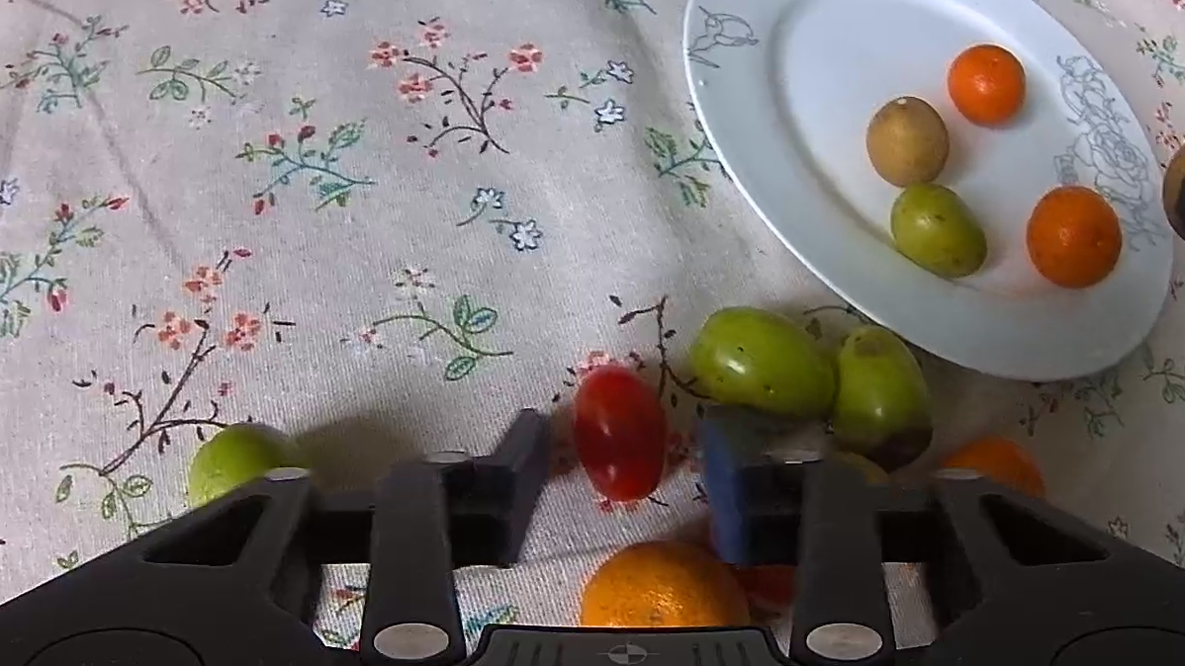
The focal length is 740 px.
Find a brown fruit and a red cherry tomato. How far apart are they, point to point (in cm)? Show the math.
Brown fruit: at (906, 139), depth ≈ 20.6 cm
Red cherry tomato: at (617, 445), depth ≈ 14.9 cm
Gap in the image plane ≈ 11.1 cm
Depth gap = 20.6 - 14.9 = 5.7 cm
Straight-line distance = √(gap in the image plane² + depth gap²) = √(11.1² + 5.7²) = 12.5 cm
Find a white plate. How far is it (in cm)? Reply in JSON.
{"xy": [785, 30], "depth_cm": 24.9}
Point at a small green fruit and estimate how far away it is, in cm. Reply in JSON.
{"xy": [231, 460], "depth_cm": 12.8}
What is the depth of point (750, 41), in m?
0.236
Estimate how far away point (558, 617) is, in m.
0.148
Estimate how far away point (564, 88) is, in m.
0.223
